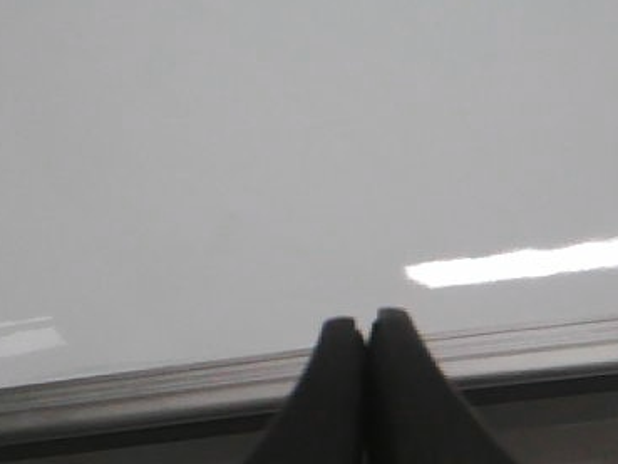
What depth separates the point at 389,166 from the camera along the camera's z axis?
32.9 cm

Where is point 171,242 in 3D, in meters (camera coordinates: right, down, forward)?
(-0.057, 0.004, 0.347)

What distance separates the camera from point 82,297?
1.164 feet

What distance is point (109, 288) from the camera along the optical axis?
1.156ft

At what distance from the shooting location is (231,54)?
13.66 inches

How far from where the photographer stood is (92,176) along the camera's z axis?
1.174ft

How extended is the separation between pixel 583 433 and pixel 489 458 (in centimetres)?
28.5

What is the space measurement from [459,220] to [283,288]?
0.076 metres

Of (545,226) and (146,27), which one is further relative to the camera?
(146,27)

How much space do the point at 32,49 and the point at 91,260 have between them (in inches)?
3.88

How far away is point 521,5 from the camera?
0.320m

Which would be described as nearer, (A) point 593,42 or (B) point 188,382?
(A) point 593,42

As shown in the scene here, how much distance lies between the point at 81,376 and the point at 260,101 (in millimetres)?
134

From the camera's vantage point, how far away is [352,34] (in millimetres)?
335

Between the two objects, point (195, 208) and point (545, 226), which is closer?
point (545, 226)

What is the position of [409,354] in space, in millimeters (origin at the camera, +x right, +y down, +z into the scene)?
(12, 15, 100)

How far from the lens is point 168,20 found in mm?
355

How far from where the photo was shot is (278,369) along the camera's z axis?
13.11 inches

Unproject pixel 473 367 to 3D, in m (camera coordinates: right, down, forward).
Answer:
(0.063, 0.052, 0.317)

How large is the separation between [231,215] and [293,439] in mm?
262

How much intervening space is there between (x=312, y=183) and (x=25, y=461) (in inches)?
6.55
